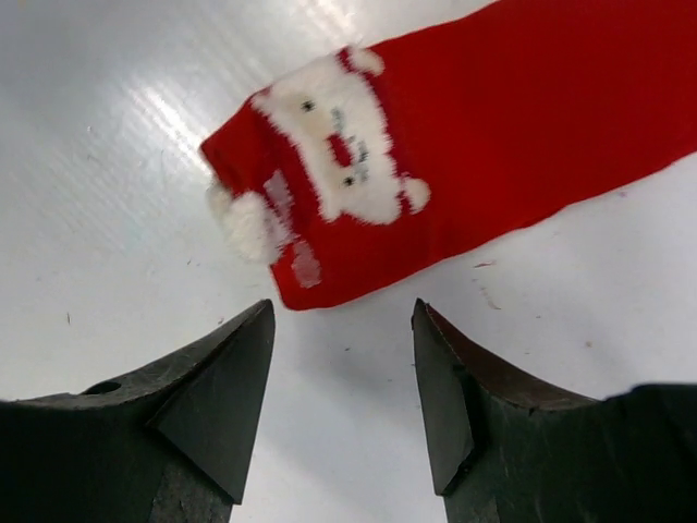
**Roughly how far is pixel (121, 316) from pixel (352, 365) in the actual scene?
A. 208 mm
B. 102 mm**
B

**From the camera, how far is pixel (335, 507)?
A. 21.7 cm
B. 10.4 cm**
A

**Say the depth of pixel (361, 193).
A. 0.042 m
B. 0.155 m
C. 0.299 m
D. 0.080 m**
B

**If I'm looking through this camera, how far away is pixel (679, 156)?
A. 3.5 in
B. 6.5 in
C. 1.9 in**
B

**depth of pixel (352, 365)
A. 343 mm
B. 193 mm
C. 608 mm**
B

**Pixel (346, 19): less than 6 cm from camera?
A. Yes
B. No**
B

